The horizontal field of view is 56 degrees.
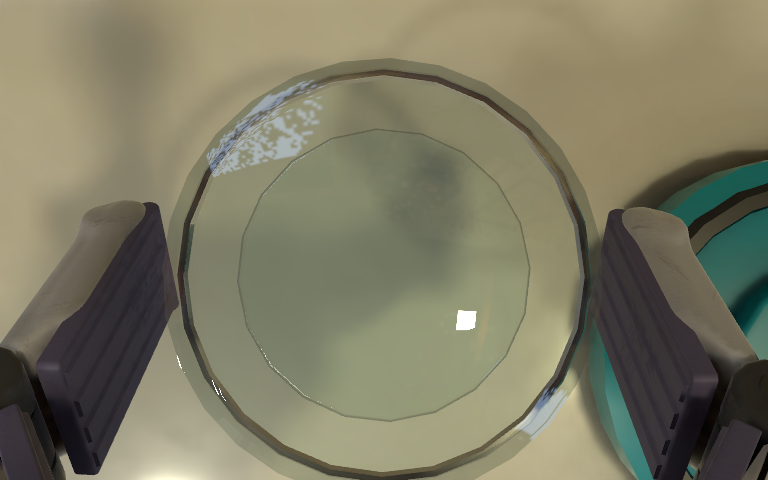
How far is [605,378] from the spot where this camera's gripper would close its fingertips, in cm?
10.7

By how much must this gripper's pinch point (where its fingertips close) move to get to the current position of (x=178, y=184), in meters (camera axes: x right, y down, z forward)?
(-0.068, -0.025, 0.102)

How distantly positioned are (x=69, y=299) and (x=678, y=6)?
8.16 inches

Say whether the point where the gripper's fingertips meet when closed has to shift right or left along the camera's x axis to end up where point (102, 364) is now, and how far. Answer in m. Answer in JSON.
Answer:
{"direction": "left", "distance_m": 0.043}

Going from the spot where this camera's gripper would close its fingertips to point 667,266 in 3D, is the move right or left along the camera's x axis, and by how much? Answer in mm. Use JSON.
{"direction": "right", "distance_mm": 46}

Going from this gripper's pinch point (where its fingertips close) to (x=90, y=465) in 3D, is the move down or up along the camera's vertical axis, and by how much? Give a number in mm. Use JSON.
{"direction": "down", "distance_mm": 29}

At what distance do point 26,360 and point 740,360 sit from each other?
10.1cm

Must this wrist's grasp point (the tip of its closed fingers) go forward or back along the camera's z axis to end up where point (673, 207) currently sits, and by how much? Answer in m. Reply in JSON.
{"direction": "forward", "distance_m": 0.078}

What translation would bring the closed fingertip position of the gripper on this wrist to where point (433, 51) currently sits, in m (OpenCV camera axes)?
(0.017, -0.068, 0.099)

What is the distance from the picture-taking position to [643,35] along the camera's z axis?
0.233 metres

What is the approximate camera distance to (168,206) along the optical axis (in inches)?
9.38

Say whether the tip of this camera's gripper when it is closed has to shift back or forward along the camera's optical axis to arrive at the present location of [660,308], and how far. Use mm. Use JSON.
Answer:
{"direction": "back", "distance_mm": 27}

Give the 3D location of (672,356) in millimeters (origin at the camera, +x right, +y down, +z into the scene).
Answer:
(41, 17, 103)

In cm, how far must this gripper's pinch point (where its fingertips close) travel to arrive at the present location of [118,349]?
4.9

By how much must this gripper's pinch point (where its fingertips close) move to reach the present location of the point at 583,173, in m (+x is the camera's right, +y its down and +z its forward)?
(0.066, -0.028, 0.098)

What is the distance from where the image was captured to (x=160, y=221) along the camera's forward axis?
0.440ft

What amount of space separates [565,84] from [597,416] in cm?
10.9

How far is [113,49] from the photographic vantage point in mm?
238

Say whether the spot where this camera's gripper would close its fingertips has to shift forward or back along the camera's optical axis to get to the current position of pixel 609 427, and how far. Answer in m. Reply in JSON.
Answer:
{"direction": "forward", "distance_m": 0.084}

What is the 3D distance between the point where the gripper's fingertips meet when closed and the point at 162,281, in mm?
42
